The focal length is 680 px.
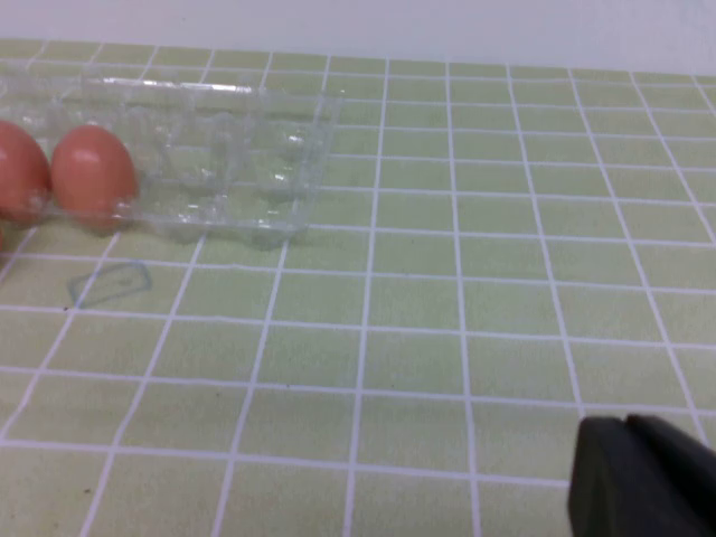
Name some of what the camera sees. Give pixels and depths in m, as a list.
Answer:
- tray (263,147): 0.456 m

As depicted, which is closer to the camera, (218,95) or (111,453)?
(111,453)

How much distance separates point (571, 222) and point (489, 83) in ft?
0.599

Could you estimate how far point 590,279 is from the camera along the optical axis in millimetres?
365

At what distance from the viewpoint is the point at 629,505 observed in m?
0.087

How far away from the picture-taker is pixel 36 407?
298 millimetres

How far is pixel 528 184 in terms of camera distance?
431 millimetres

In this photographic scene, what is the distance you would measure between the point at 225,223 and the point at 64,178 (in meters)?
0.087

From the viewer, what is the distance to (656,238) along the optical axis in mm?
392

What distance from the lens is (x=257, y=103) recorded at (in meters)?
0.491

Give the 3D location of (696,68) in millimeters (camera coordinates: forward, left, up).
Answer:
(555, -276, 174)

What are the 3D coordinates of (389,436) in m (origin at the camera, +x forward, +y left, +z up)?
(0.289, -0.014, -0.065)

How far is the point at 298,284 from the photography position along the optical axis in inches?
14.09

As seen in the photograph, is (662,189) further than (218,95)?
No

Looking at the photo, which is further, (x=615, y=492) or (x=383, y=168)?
(x=383, y=168)

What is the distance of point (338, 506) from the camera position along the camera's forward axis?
266 millimetres

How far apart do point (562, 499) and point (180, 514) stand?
0.489ft

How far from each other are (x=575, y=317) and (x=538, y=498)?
107 millimetres
